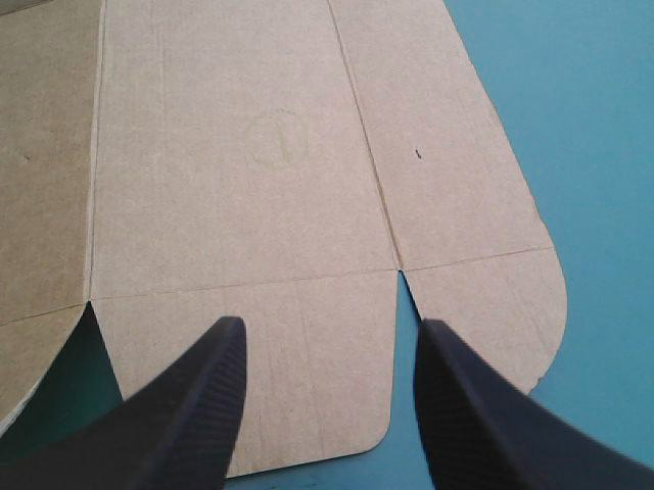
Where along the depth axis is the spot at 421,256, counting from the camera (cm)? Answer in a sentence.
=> The spot at 421,256 has a depth from the camera of 31.8 cm.
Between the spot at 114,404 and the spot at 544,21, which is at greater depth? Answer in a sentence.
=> When the spot at 114,404 and the spot at 544,21 are compared by camera distance, the farther is the spot at 544,21.
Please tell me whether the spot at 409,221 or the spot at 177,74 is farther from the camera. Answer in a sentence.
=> In this photo, of the spot at 409,221 and the spot at 177,74, the more distant one is the spot at 177,74.
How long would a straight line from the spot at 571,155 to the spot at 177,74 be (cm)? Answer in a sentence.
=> The Euclidean distance from the spot at 571,155 to the spot at 177,74 measures 29.7 cm.
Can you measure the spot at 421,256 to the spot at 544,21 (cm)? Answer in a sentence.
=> In the real scene, the spot at 421,256 and the spot at 544,21 are separated by 26.3 cm, point to point.
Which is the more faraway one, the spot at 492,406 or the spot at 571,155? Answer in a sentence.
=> Checking the spot at 492,406 against the spot at 571,155, the farther from the camera turns out to be the spot at 571,155.
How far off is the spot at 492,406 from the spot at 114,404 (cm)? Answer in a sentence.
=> Between the spot at 114,404 and the spot at 492,406, the distance is 24.0 cm.
